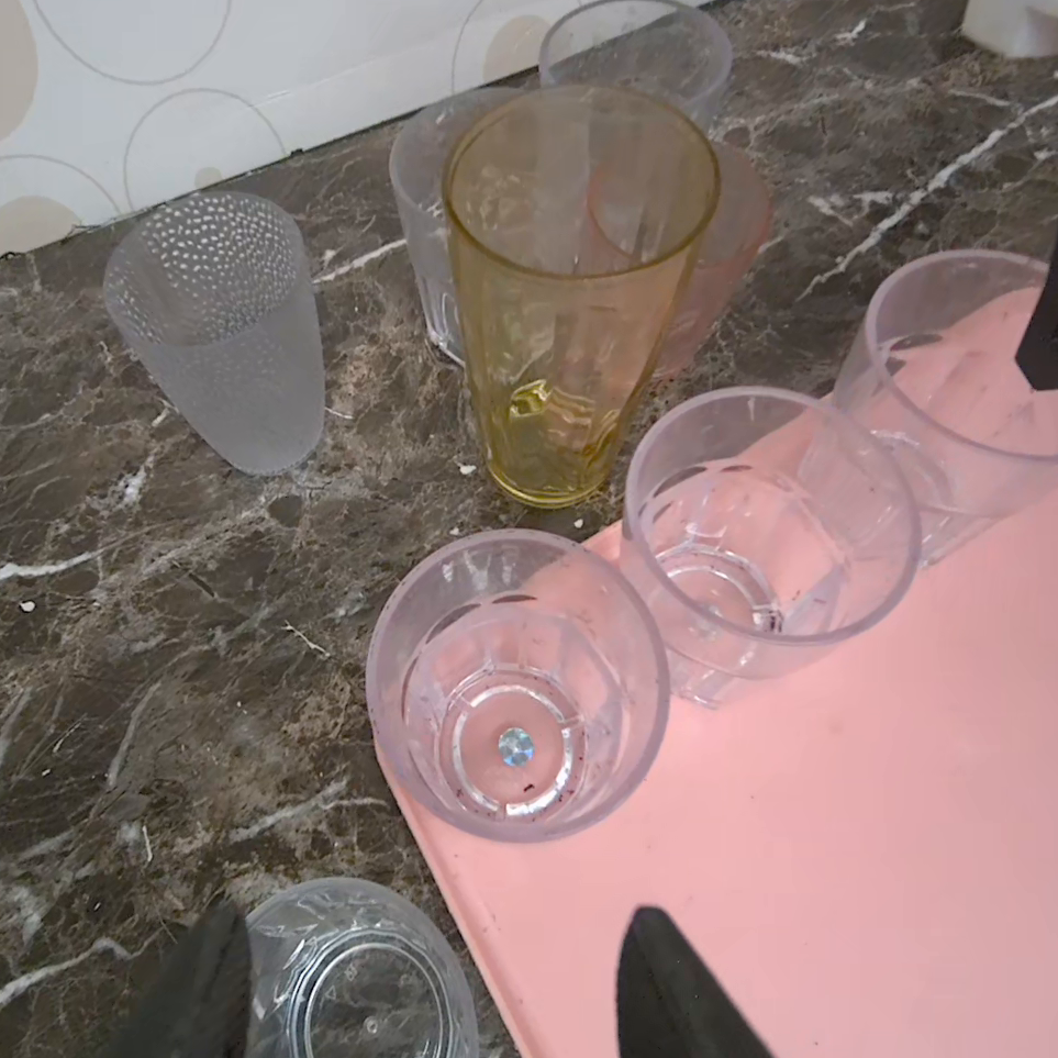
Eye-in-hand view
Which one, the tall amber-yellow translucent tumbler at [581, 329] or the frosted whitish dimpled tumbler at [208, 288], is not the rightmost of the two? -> the frosted whitish dimpled tumbler
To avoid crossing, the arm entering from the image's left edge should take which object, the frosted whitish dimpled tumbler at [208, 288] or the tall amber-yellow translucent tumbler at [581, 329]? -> the frosted whitish dimpled tumbler
